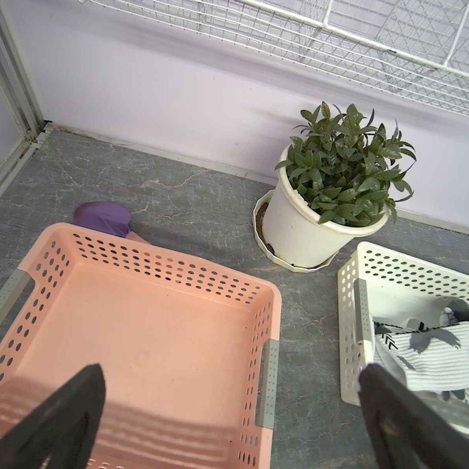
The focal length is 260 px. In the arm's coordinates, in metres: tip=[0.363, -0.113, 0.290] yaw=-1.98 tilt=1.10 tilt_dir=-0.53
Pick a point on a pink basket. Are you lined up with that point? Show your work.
Pink basket: pixel (157, 253)
Where the gripper would land if lowered vertically: (174, 416)
Offset right in the image: about -0.044 m
Offset up in the image: about 0.159 m
Image right, in the arm's axes = (cos(yaw), sin(yaw)) = (cos(-1.98), sin(-1.98)) = (-0.398, -0.917)
Image up, in the arm's axes = (-sin(yaw), cos(yaw)) = (0.917, -0.398)
Move = offset right * image right + offset up * image up = -0.044 * (-0.398, -0.917) + 0.159 * (0.917, -0.398) = (0.163, -0.023) m
Goal = tip + move = (0.363, -0.113) + (0.163, -0.023) = (0.526, -0.136) m
Distance to move = sqrt(0.163^2 + (-0.023)^2) = 0.165 m
Lined up (within 0.02 m)? 0.165 >= 0.02, so no
